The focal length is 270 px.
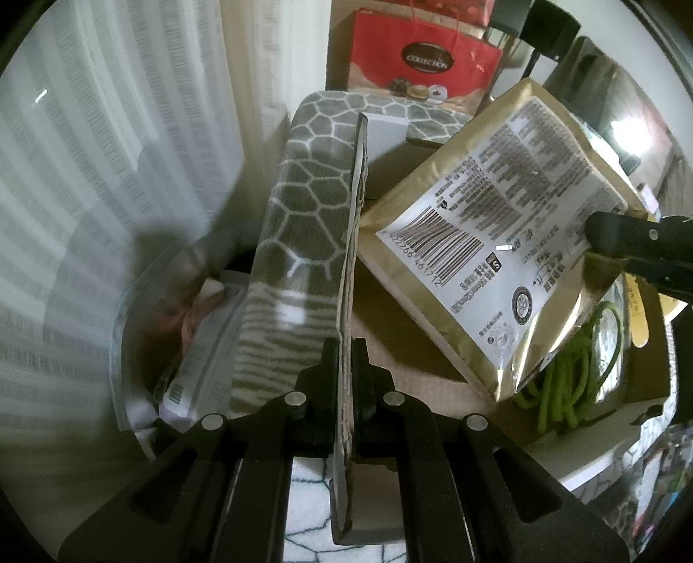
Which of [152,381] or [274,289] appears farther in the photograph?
[152,381]

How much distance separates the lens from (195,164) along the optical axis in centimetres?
27.6

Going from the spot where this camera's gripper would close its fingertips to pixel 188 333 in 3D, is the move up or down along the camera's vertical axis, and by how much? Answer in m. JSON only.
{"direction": "down", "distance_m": 0.056}

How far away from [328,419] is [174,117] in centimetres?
31.2

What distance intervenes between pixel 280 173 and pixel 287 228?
5.2 centimetres

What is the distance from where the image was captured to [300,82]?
10.86 inches

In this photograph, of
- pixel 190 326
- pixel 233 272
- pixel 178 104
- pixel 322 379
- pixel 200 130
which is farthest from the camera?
pixel 233 272

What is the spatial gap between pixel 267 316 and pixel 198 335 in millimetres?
325

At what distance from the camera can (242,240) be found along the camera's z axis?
450 millimetres

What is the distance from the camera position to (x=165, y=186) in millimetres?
261

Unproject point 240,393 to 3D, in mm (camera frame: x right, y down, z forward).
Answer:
(-53, 57, 118)

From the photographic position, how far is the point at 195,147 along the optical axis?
0.26 m

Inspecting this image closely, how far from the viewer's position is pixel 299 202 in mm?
167

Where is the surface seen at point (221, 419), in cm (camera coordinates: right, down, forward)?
(-3.5, 4.0, 6.3)

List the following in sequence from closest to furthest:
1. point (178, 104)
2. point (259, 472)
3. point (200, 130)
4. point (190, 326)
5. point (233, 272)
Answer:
1. point (259, 472)
2. point (178, 104)
3. point (200, 130)
4. point (190, 326)
5. point (233, 272)

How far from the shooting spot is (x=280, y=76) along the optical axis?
0.21m

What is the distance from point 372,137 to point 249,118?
230mm

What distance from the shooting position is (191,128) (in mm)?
229

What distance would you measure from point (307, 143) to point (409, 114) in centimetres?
11.2

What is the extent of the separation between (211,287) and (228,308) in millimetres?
49

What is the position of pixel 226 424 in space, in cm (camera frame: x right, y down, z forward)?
(-3.4, 4.1, 6.2)

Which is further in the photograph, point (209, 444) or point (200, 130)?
point (200, 130)

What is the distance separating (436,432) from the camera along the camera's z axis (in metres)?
0.06

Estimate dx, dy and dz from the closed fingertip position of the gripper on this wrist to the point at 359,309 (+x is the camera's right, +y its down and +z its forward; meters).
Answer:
(0.008, -0.019, 0.013)

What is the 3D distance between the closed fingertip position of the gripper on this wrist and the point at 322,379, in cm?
4.5

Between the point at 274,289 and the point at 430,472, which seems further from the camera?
the point at 274,289

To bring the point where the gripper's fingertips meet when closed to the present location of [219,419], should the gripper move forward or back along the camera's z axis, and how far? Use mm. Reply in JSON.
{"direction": "back", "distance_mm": 68}
